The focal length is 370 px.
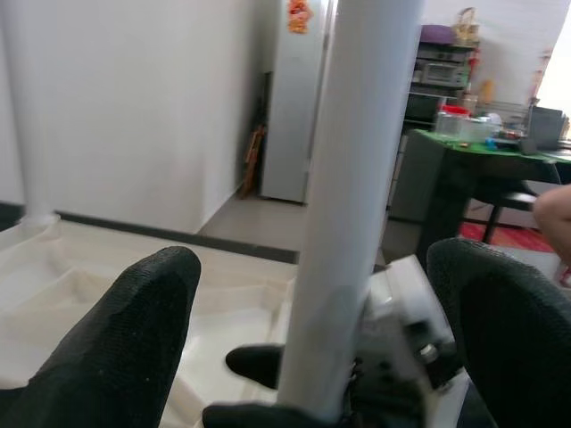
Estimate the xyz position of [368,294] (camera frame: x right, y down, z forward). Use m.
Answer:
(0.041, 0.041, 0.183)

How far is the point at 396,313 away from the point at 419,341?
0.016 meters

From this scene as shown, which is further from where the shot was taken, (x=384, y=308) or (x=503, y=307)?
(x=384, y=308)

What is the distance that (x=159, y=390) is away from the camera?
0.233 ft

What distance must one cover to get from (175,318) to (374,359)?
0.133 meters

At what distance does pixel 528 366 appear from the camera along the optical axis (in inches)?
2.59

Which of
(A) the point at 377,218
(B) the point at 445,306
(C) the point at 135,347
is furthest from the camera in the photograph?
(A) the point at 377,218

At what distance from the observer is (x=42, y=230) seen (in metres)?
0.548

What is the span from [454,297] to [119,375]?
7.4 centimetres

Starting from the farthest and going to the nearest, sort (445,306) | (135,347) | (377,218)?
(377,218)
(445,306)
(135,347)

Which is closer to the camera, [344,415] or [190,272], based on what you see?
[190,272]

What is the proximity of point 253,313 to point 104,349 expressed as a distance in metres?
0.401

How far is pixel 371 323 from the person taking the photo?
18.1cm

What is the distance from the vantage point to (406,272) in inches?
7.32

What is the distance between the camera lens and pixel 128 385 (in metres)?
0.062

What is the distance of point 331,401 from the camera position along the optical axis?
18.2 cm

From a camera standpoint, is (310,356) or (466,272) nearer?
(466,272)

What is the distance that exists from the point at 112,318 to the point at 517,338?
0.247ft

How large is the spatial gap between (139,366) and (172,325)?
1.4 cm

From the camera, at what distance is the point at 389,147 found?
0.151m

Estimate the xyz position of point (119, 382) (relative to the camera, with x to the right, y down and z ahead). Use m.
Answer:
(-0.028, 0.028, 0.060)

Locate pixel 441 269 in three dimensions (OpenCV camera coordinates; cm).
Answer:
(3.9, 1.4, 9.3)

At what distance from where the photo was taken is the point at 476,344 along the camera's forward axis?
0.257ft
